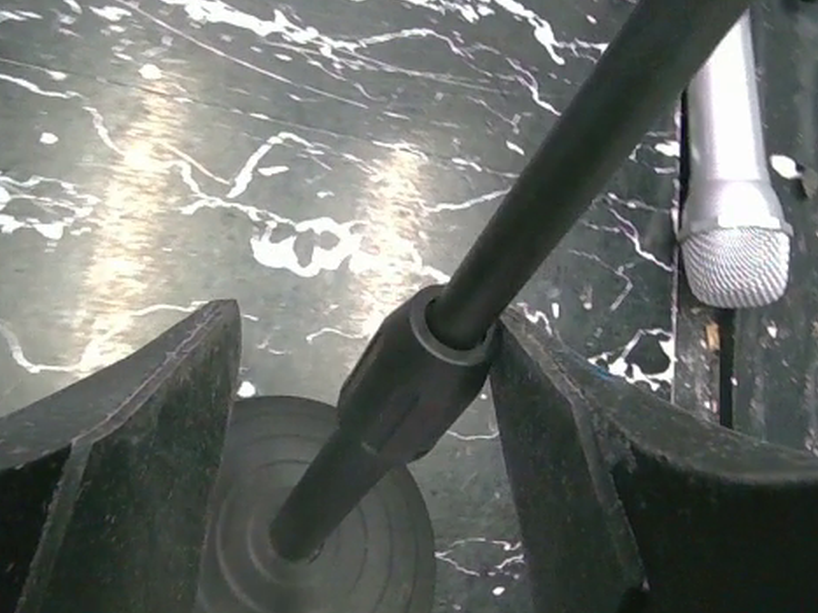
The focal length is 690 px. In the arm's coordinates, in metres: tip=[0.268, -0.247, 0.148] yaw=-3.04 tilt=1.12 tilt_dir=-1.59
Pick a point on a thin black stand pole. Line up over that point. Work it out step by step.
Thin black stand pole: pixel (612, 111)
Spot straight below the gripper: (362, 322)
Offset right in the picture ≈ 0.014 m
Offset up in the picture ≈ 0.021 m
Picture right, in the arm's axes = (cos(yaw), sin(yaw)) = (cos(-3.04), sin(-3.04)) = (-0.995, -0.101)
Picture up, in the arm's axes = (-sin(yaw), cos(yaw)) = (0.101, -0.995)
Move = offset right × picture right + offset up × picture up = 0.014 × (-0.995, -0.101) + 0.021 × (0.101, -0.995) = (-0.012, -0.022) m
Target = tip + move = (0.268, -0.247) + (-0.012, -0.022) = (0.256, -0.269) m
Length of the move = √((-0.012)² + (-0.022)²) = 0.025 m
Already lined up (within 0.02 m)? 0.025 ≥ 0.02, so no
